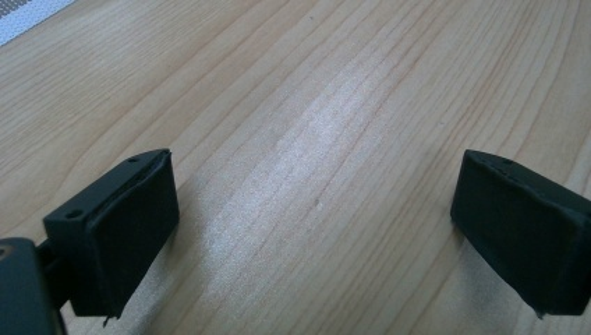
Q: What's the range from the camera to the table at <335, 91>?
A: Approximately 4.7 inches.
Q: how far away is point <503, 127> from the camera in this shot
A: Approximately 4.5 inches.
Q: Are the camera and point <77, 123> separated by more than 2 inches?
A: Yes.
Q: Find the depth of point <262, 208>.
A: Approximately 4.0 inches.
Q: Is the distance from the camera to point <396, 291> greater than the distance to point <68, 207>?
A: Yes.
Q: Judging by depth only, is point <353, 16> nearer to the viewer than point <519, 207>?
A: No.
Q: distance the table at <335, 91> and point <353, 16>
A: Approximately 1.7 inches.
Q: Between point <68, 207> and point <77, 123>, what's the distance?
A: Approximately 2.6 inches.
